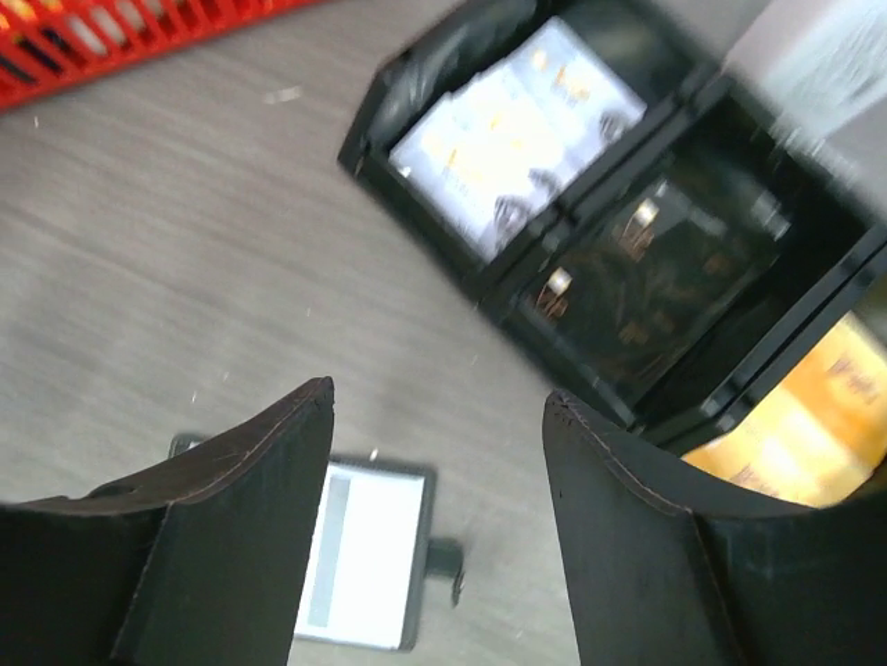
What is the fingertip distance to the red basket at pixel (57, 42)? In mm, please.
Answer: Something like 329 millimeters.
